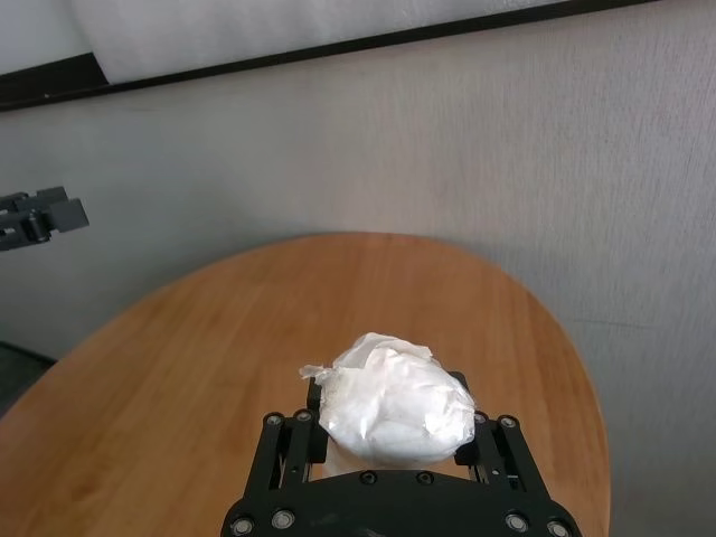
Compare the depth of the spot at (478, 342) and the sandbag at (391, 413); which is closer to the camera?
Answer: the sandbag at (391, 413)
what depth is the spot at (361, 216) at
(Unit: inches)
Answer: 24.2 in
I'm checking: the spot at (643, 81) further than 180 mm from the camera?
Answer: yes
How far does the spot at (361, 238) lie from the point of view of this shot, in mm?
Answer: 614 mm
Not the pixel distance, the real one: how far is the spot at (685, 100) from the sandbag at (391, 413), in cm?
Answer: 41.1 cm
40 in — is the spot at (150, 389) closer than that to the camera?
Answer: yes
